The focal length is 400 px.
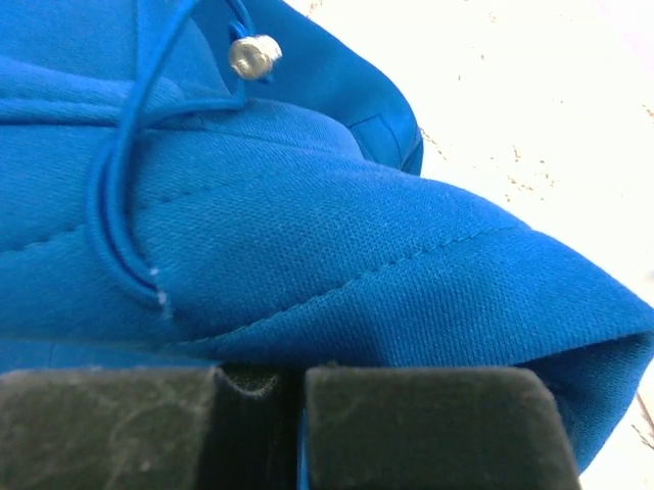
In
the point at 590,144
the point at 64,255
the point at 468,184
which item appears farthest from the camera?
the point at 590,144

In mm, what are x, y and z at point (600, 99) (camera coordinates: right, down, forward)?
(301, -166, 441)

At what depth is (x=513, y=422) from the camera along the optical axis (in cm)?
3.0

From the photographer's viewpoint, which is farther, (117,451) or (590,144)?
(590,144)

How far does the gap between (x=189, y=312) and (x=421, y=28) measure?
0.458 metres

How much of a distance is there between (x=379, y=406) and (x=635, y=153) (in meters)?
0.527

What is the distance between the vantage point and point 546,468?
28mm

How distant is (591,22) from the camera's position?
1.538ft

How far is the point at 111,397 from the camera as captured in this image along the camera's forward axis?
0.032 meters

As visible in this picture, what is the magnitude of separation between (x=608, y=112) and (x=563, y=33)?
0.108m

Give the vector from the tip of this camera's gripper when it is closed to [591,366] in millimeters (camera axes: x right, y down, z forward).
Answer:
(64, 7, -61)

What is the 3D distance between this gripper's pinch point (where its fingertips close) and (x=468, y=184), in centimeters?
29.6

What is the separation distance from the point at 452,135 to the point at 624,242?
0.675ft

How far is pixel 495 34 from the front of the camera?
0.444m

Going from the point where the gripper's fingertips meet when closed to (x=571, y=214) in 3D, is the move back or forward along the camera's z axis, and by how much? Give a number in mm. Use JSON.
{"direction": "forward", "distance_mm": 251}

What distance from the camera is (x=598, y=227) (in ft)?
1.315

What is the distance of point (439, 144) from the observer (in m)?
0.402

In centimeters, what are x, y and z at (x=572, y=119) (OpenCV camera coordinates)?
(26.3, -13.9, 42.9)

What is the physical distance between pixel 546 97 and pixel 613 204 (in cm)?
13.4

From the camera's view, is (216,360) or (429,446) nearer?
(429,446)

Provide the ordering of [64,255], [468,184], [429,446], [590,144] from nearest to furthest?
1. [429,446]
2. [64,255]
3. [468,184]
4. [590,144]

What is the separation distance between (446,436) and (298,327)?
46mm

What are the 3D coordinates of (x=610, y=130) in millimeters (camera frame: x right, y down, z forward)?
(306, -129, 432)

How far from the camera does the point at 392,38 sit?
16.78 inches

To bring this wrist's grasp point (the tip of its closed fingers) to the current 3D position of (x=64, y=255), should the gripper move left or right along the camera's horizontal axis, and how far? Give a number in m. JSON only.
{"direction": "left", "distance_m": 0.044}

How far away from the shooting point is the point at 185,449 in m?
0.037
